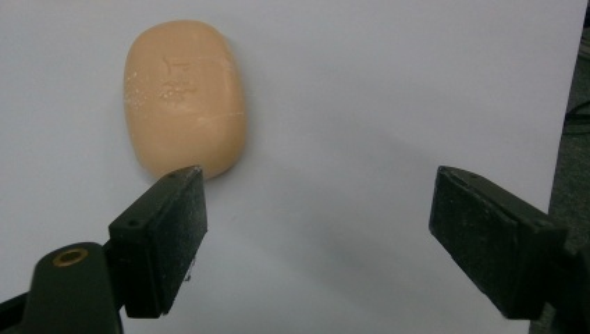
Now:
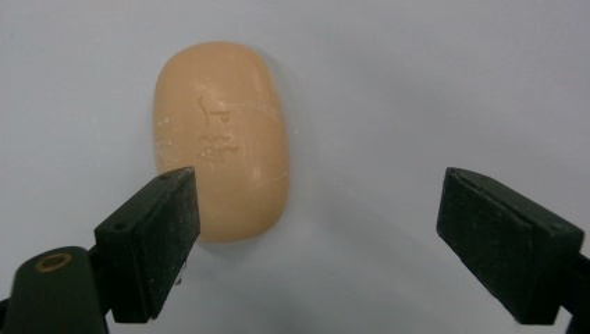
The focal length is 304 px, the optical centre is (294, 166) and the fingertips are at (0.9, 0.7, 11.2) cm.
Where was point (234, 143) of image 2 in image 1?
[193, 86]
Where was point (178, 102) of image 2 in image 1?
[145, 59]
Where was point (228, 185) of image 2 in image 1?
[188, 119]
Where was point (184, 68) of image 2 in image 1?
[151, 36]
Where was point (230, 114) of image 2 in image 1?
[190, 65]
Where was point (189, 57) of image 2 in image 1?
[156, 29]
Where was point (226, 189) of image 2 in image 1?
[185, 123]
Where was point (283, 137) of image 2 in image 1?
[237, 83]
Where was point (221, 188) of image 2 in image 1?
[180, 121]
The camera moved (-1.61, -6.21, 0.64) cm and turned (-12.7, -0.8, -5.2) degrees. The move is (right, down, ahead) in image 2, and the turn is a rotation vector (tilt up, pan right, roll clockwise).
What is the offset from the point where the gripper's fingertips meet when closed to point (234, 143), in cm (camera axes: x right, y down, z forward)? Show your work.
In image 1: (193, 86)
Lens distortion: small
Corrected for the turn = (193, 86) rotated by (12.7, 0.8, 5.2) degrees = (200, -1)
Parallax in y = -1 - 143 = -144 px
Pixels from centre = -1 - 166 = -167 px
Depth = (focal length · move down - pixels from centre · move ahead) / parallax = (304 · (-6.21) - (-167) · 0.64) / (-144) = (-1887.84 - (-106.88)) / (-144) = -1780.96 / (-144) = 12.4 cm
Right of the camera = (x - centre x) · depth / focal length = (234 - 294) · 12.4 / 304 = -2.4 cm
Down from the camera = (y - centre y) · depth / focal length = (143 - 166) · 12.4 / 304 = -0.9 cm
Offset = (right, down, depth) - fingertips = (-2.4, -0.9, 12.4) - (0.9, 0.7, 11.2) = (-3.3, -1.6, 1.2) cm
Between the fingers? no
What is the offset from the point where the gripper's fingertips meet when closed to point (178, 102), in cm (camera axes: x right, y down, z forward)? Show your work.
In image 1: (145, 59)
Lens distortion: small
Corrected for the turn = (145, 59) rotated by (12.7, 0.8, 5.2) degrees = (148, -39)
Parallax in y = -39 - 102 = -141 px
Pixels from centre = -39 - 166 = -205 px
Depth = (focal length · move down - pixels from centre · move ahead) / parallax = (304 · (-6.21) - (-205) · 0.64) / (-141) = (-1887.84 - (-131.2)) / (-141) = -1756.64 / (-141) = 12.5 cm
Right of the camera = (x - centre x) · depth / focal length = (178 - 294) · 12.5 / 304 = -4.8 cm
Down from the camera = (y - centre y) · depth / focal length = (102 - 166) · 12.5 / 304 = -2.6 cm
Offset = (right, down, depth) - fingertips = (-4.8, -2.6, 12.5) - (0.9, 0.7, 11.2) = (-5.7, -3.3, 1.3) cm
Between the fingers? no
